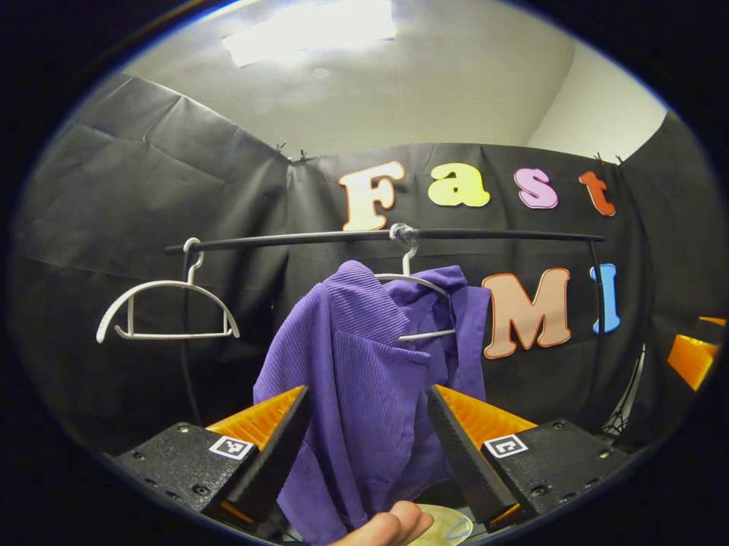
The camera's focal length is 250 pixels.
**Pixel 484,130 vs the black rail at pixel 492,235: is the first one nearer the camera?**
No

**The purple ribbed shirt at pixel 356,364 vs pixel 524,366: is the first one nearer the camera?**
Yes

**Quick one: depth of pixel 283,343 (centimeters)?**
18.2 centimeters

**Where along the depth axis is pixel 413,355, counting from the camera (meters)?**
0.229 meters

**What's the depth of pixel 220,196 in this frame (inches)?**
23.6 inches

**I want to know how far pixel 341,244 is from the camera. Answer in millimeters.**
803 millimeters

